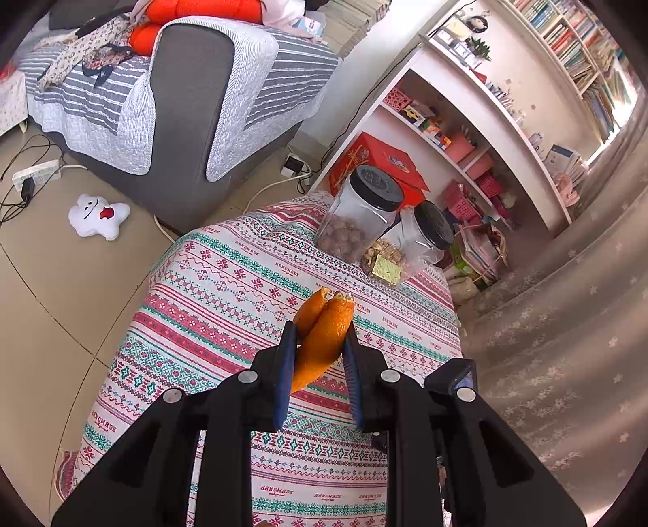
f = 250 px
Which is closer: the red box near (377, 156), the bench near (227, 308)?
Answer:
The bench.
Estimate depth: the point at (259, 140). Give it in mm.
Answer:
577 millimeters.
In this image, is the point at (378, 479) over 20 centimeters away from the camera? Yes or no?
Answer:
Yes.
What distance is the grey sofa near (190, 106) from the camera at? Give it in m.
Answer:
0.313 meters.
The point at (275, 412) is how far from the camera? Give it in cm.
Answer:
6.5 centimeters.
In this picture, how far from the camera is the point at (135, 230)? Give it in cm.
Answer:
51.7 centimeters.
